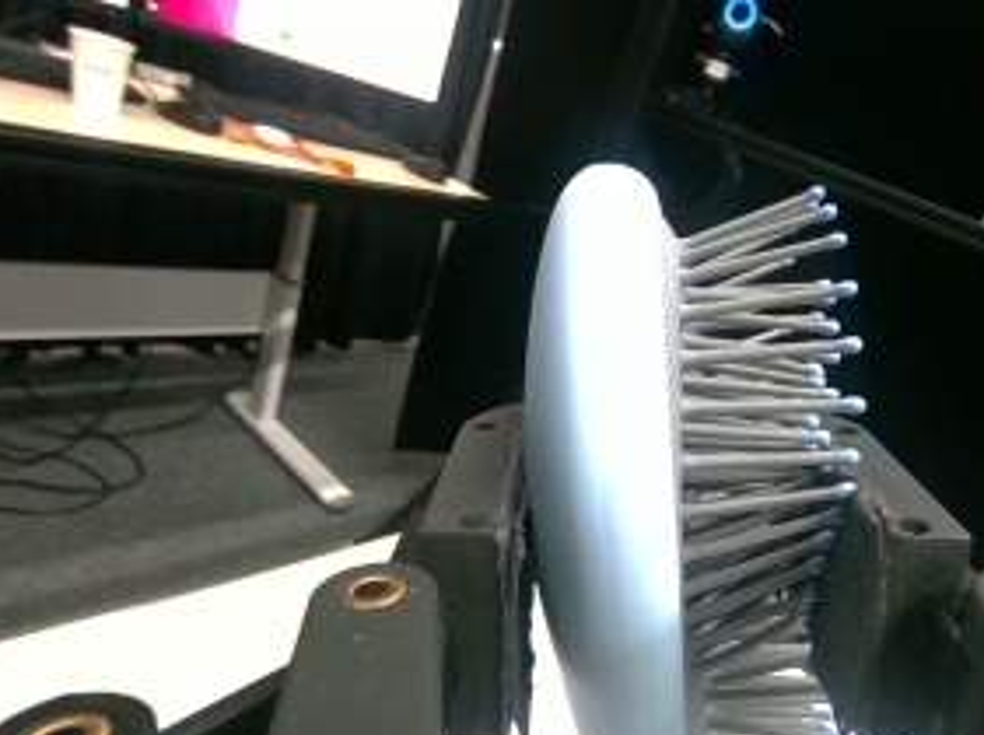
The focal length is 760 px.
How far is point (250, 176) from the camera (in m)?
1.002
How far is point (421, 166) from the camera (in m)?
1.387
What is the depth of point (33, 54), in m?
1.033
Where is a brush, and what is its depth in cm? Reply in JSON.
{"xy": [621, 509], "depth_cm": 7.6}
